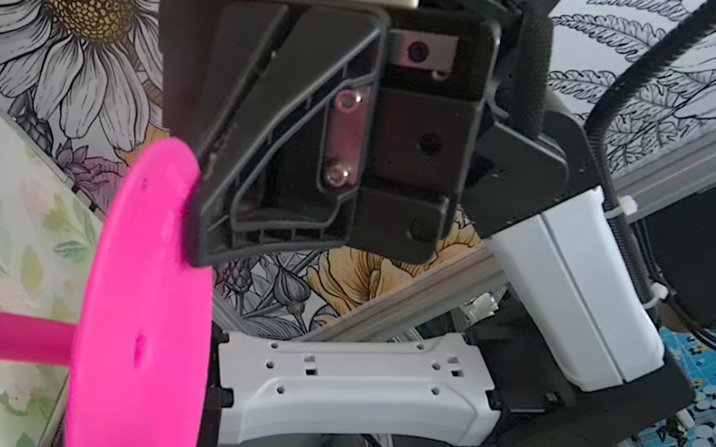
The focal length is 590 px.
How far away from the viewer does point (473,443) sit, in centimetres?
47
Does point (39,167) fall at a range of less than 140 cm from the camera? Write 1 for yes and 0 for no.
1
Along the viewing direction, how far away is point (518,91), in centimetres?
28
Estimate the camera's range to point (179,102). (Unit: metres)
0.19
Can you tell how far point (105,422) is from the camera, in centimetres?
8
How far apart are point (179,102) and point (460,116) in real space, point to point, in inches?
3
